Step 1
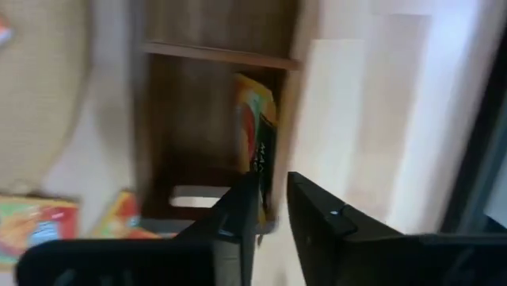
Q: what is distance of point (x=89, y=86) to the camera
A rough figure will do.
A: 0.15 m
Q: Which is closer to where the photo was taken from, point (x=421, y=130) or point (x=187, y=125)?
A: point (x=187, y=125)
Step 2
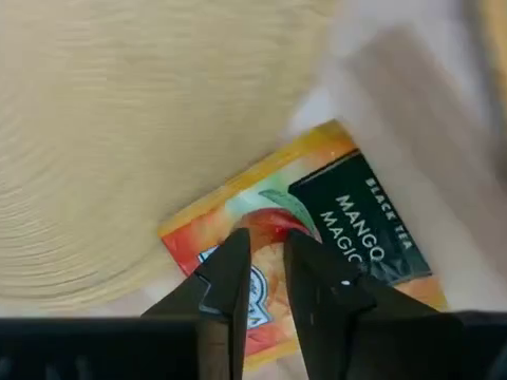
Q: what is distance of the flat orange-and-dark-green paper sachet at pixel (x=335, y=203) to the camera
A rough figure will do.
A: 0.10 m
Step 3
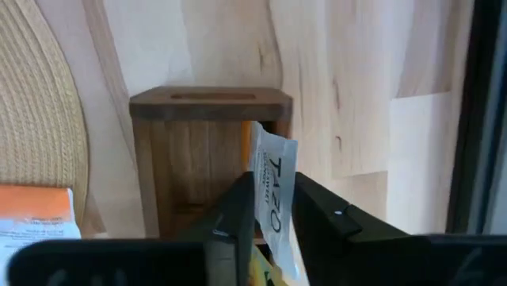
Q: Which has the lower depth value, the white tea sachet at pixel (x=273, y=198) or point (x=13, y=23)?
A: the white tea sachet at pixel (x=273, y=198)
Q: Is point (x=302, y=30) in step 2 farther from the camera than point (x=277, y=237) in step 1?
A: no
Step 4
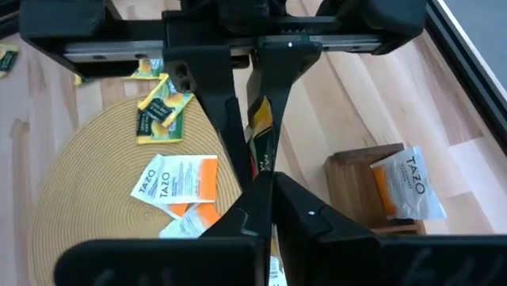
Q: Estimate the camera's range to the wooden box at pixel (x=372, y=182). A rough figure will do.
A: 0.31 m
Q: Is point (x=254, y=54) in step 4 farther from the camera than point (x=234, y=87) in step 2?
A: yes
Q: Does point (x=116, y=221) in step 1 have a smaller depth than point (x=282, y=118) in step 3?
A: no
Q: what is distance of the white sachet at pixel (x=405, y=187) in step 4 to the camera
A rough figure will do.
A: 0.25 m
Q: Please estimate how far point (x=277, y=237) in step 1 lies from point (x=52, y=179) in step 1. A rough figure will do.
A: 0.17 m
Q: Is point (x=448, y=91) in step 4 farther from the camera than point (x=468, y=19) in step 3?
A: yes
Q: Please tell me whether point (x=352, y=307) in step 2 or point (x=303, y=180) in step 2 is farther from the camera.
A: point (x=303, y=180) in step 2
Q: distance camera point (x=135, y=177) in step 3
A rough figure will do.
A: 0.18 m
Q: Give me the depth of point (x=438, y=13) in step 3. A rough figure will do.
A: 0.16 m
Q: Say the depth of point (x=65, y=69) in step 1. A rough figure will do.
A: 0.15 m
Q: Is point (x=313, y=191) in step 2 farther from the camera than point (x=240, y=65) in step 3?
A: no
